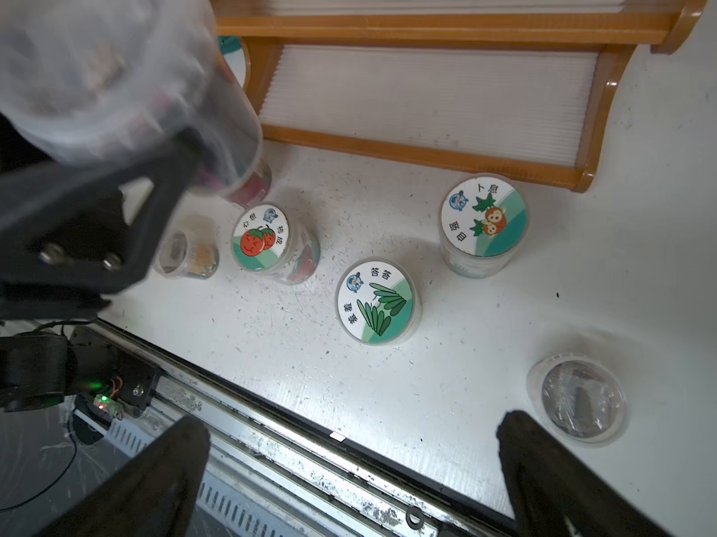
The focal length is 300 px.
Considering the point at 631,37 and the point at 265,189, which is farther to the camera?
the point at 265,189

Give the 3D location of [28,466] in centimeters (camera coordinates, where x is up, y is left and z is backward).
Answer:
(-29.4, 52.7, -46.3)

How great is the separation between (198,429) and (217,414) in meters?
0.366

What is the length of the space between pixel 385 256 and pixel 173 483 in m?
0.332

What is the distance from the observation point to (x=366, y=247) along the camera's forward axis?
405 millimetres

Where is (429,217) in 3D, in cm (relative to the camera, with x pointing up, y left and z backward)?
(6.3, -9.1, -39.3)

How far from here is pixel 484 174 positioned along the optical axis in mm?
302

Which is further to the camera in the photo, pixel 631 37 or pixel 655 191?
pixel 655 191

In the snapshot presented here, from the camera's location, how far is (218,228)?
0.473 meters

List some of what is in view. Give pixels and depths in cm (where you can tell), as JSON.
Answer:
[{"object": "held tub", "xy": [114, 84], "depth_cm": 8.6}, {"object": "clear tub", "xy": [580, 399]}]

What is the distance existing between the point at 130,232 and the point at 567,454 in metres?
0.167

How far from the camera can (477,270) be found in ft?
1.074

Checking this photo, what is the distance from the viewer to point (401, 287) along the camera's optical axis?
295 mm

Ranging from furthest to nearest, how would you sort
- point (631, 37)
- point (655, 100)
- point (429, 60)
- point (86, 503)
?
point (429, 60) > point (655, 100) > point (631, 37) > point (86, 503)

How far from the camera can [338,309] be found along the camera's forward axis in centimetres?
30.7

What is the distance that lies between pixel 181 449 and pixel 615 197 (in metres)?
0.444

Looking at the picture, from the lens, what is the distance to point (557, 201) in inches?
14.14

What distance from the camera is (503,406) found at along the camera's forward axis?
1.081 feet
